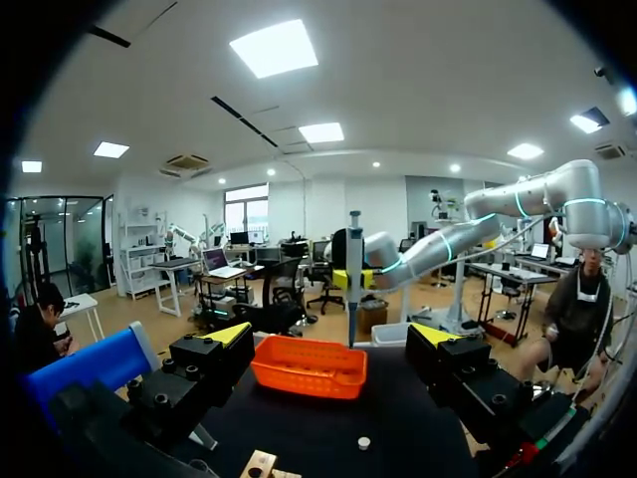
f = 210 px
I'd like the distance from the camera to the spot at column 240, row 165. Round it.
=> 383 centimeters
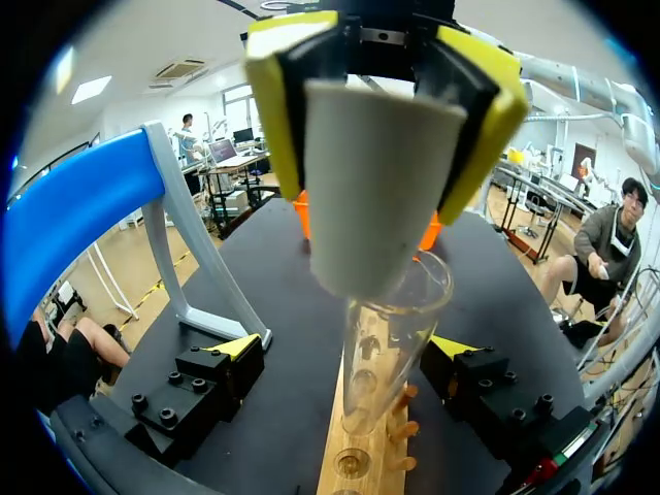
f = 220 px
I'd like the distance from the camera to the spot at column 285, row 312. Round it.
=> 30 centimeters
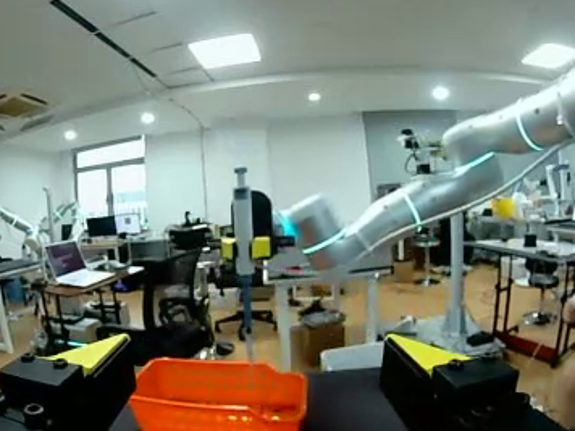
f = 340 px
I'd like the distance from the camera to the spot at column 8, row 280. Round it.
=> 351 centimeters
